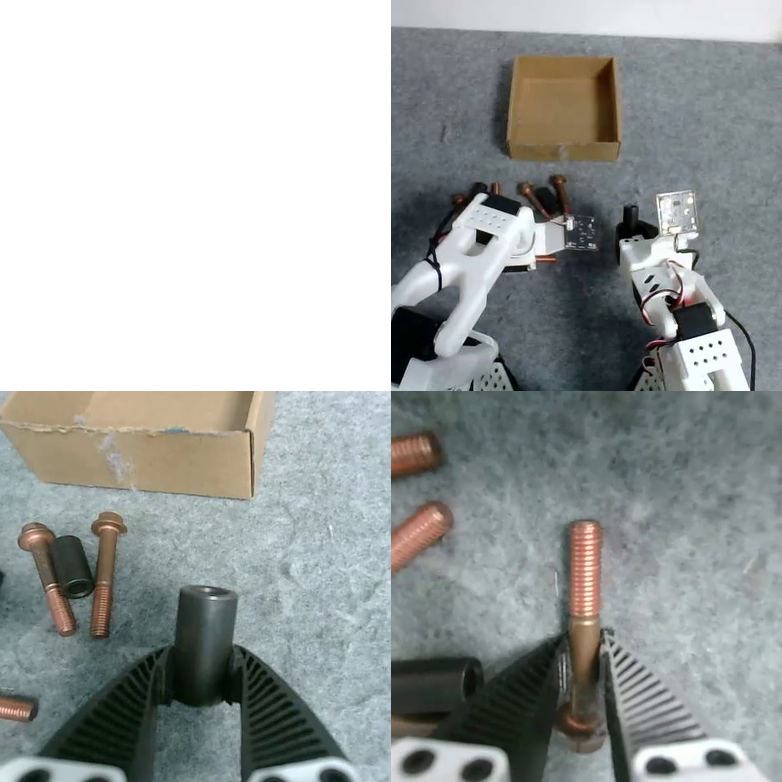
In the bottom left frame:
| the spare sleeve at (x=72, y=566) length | 4 centimetres |
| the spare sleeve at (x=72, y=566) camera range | 20 centimetres |
